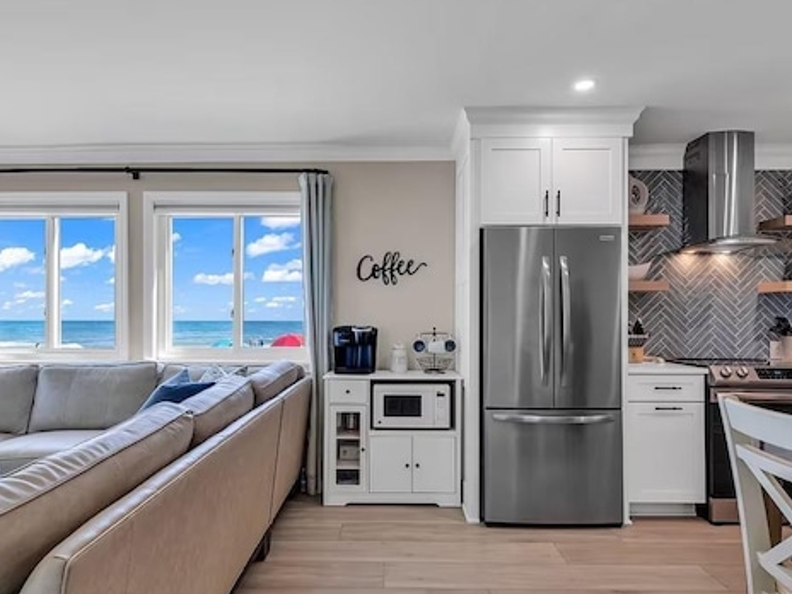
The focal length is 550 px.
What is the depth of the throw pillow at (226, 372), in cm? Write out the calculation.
Edges: (198, 378), (248, 367)
Physical size ≈ 33.9 cm
Apparent size = √((248 − 198)² + (378 − 367)²) = 51 px
Depth = focal length × physical size ÷ apparent size = 550 × 33.9 ÷ 51 = 365.6 cm
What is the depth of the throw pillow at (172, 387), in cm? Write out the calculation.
Edges: (140, 409), (214, 382)
Physical size ≈ 39.7 cm
Apparent size = √((214 − 140)² + (409 − 382)²) = 79 px
Depth = focal length × physical size ÷ apparent size = 550 × 39.7 ÷ 79 = 276.4 cm
